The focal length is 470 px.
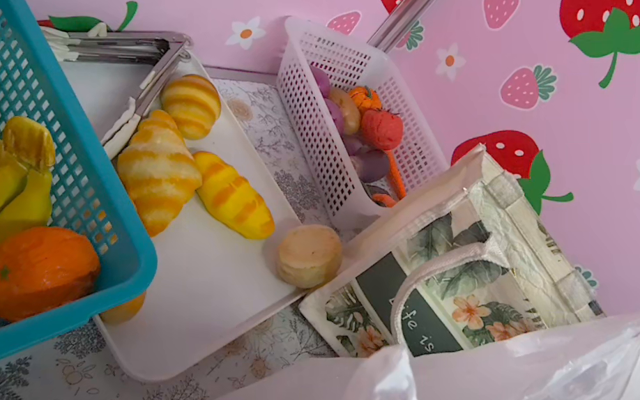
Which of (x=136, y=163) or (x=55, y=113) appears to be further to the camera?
(x=136, y=163)

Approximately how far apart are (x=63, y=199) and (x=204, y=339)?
176mm

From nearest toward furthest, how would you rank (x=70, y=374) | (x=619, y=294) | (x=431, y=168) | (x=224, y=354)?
(x=70, y=374), (x=224, y=354), (x=619, y=294), (x=431, y=168)

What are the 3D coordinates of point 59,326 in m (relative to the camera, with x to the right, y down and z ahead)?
(-0.163, 0.076, 0.349)

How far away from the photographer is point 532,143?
0.726 metres

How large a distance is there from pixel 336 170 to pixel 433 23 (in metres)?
0.369

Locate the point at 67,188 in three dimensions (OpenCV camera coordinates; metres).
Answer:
(-0.203, -0.011, 0.443)

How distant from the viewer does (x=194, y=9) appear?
0.668m

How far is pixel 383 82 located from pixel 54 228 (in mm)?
628

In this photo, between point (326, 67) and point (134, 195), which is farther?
point (326, 67)

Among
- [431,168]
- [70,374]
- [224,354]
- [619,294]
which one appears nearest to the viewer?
[70,374]

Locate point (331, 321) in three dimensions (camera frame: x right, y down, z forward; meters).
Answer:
(0.020, 0.137, 0.579)

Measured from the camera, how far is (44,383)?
42.6 cm

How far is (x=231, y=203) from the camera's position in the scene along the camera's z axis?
0.579m

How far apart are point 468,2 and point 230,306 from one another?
0.612 metres

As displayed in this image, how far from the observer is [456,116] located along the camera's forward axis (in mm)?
822

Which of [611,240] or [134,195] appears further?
[611,240]

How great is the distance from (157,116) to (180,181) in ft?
0.317

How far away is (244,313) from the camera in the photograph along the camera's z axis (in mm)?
548

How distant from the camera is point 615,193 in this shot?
642 millimetres

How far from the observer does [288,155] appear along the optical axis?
2.414ft

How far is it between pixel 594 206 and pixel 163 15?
26.44 inches

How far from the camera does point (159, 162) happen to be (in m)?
0.536
